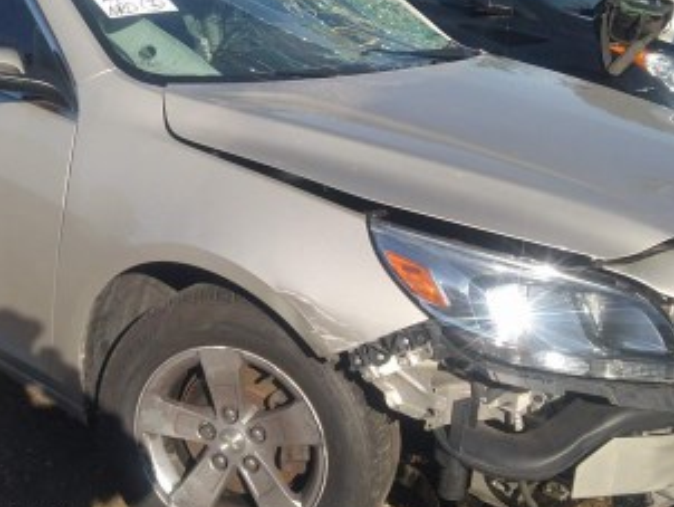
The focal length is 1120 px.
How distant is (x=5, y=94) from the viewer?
3132mm

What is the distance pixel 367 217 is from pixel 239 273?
33 centimetres

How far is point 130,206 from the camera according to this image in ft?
9.34

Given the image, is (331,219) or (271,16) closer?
(331,219)

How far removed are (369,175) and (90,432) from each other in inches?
52.3

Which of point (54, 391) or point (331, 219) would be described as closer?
point (331, 219)

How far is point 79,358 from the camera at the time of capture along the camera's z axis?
10.1 feet

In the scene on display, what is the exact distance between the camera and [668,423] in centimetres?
250

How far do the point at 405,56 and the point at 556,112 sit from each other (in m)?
0.64

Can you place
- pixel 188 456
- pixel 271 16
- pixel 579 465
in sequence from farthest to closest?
pixel 271 16
pixel 188 456
pixel 579 465

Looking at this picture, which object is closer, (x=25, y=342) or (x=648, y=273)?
(x=648, y=273)

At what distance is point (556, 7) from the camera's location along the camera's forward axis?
620 cm

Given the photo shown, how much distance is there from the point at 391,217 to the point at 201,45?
3.24ft

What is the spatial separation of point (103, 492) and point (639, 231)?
1.73 metres

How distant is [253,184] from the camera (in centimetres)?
269

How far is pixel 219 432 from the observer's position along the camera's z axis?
112 inches

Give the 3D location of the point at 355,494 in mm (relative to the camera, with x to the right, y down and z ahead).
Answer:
(42, 566, 2648)

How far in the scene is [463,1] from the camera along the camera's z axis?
622 centimetres

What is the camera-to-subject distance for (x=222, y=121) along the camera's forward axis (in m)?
2.80

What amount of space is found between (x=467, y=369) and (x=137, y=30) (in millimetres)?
1434

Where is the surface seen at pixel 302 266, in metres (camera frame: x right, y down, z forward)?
(-0.08, 0.03, 2.56)

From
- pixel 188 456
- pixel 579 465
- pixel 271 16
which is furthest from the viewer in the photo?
pixel 271 16

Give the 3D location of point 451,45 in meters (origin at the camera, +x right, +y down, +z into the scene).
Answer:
(0.41, -0.74, 4.05)
